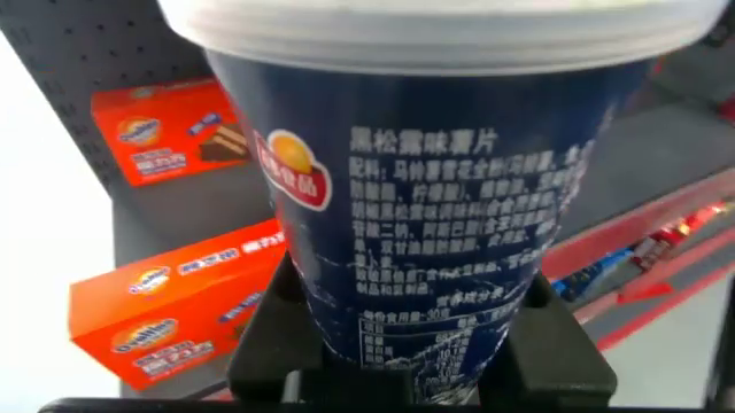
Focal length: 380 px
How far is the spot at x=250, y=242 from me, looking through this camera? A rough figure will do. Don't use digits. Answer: twenty-six centimetres
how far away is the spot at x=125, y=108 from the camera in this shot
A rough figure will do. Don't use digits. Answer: thirty-five centimetres
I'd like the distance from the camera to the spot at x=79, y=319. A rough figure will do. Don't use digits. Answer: twenty-two centimetres
